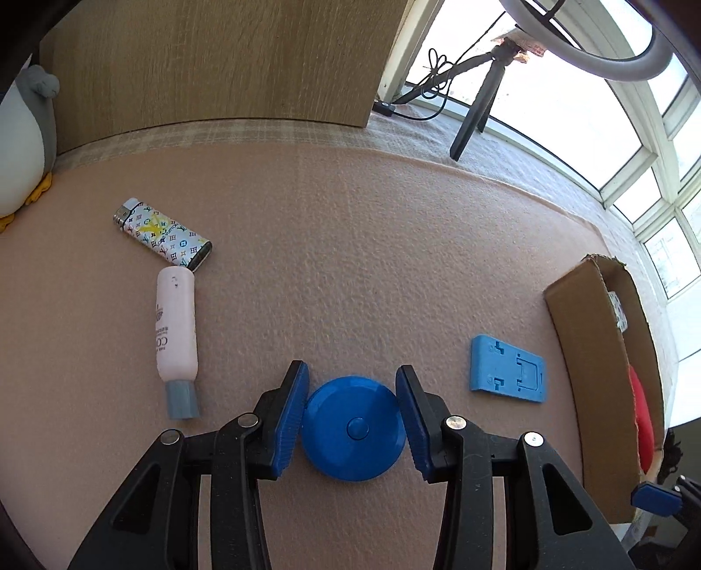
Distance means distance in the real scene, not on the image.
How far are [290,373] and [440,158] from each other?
0.903 ft

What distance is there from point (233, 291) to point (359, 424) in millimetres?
91

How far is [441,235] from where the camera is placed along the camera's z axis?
0.197m

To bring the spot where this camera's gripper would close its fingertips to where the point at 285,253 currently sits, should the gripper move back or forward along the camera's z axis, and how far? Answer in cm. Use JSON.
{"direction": "forward", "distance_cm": 2.1}

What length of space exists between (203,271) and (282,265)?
0.045m

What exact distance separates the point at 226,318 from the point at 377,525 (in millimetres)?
130

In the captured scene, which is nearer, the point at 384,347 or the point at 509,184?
the point at 384,347

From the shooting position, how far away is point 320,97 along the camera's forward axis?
21.0 centimetres

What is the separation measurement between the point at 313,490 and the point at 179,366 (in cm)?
8.1

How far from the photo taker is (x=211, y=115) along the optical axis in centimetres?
19.3

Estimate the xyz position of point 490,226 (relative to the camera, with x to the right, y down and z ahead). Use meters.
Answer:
(0.130, -0.069, 0.226)

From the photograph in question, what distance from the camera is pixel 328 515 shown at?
96 millimetres

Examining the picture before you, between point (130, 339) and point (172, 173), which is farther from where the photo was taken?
point (172, 173)

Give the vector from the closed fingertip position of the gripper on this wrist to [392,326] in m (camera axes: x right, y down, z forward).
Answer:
(0.023, -0.019, 0.019)

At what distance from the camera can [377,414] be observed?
4.17 inches

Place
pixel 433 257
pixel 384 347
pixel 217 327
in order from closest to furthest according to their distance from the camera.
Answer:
pixel 217 327, pixel 384 347, pixel 433 257

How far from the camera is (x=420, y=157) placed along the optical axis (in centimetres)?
25.2

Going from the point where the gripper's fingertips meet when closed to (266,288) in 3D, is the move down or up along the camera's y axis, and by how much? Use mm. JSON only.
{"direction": "up", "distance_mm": 41}

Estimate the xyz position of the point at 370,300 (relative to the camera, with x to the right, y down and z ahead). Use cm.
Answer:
(1.0, 0.0, 15.3)

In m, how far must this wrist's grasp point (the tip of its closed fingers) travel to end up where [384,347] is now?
0.024

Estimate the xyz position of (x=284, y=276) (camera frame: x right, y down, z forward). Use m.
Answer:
(-0.038, -0.013, 0.145)

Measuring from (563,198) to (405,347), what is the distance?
1.676 ft

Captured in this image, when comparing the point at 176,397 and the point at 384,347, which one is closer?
the point at 176,397

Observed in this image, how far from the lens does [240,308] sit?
0.427 feet

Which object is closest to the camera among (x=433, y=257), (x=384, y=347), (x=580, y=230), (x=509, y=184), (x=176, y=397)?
(x=176, y=397)

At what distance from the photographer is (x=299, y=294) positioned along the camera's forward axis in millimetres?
143

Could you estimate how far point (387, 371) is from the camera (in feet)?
0.450
